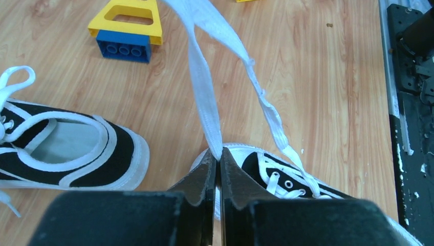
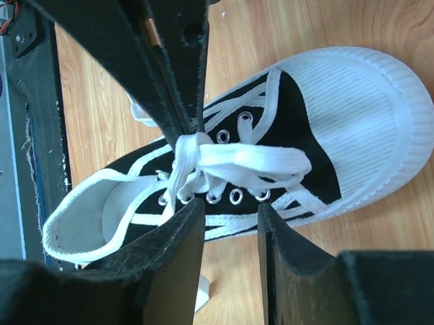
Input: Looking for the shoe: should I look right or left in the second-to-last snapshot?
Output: Left.
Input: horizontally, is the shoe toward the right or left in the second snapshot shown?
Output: Right.
